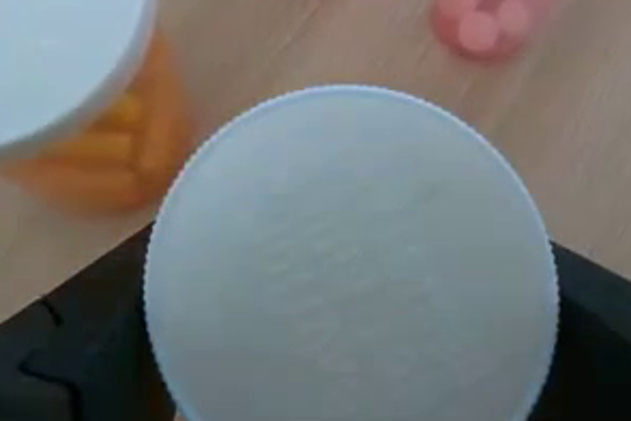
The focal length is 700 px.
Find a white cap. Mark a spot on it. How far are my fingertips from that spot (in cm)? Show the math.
Where the fingertips would meet: pixel (324, 244), depth ≈ 11.0 cm
White cap: pixel (350, 278), depth ≈ 7.0 cm
Forward = object depth - fingertip depth = 7.0 - 11.0 = -4.0 cm
Right of the fingertips ≈ -0.1 cm
Down from the fingertips ≈ -0.3 cm
Total distance = √(forward² + right² + down²) = √((-4.0)² + (-0.1)² + (-0.3)²) = 4.0 cm
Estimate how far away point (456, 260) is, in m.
0.07
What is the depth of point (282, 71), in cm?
15.6
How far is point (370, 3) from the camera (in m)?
0.16
